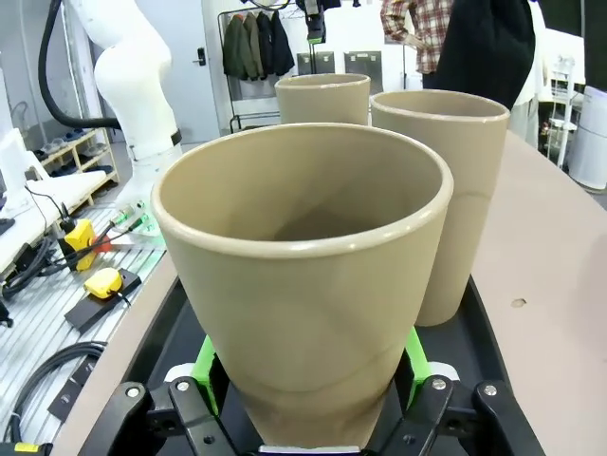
Query: How far apart, point to point, are the spot at (76,148) and the spot at (319,226) (cm)?
Result: Looks like 340.2 centimeters.
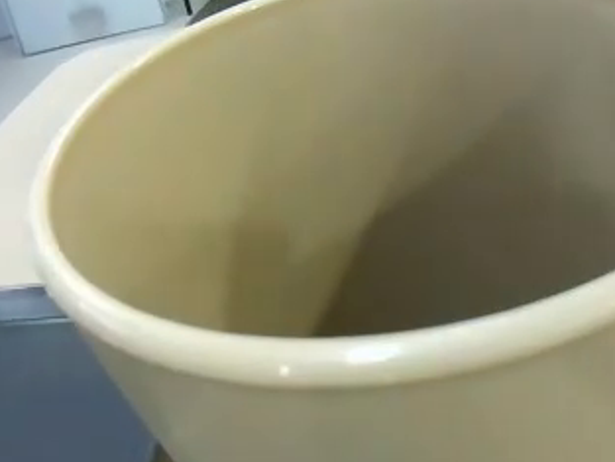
Query: How far apart, point to point, are the spot at (183,252) and the spot at (476,250) (cm)?
Result: Looks like 5.4 centimeters.
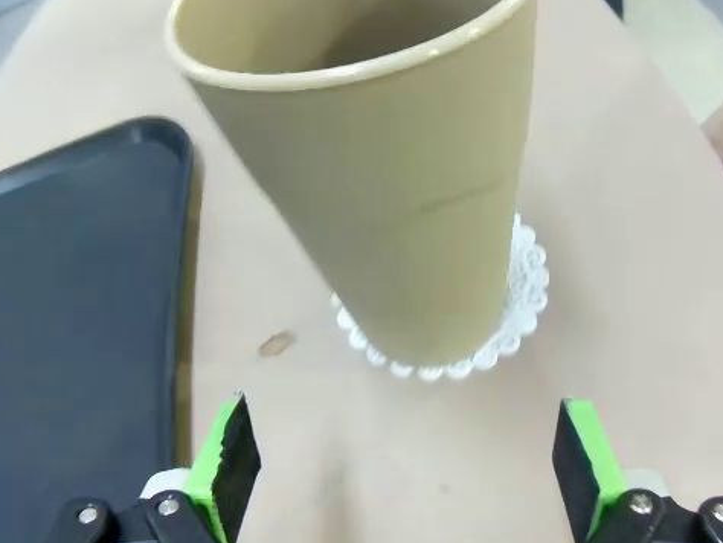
Query: How far apart, point to point, are the spot at (551,176) and the spot at (386,38) (cm)?
Result: Looks like 13.9 centimeters.
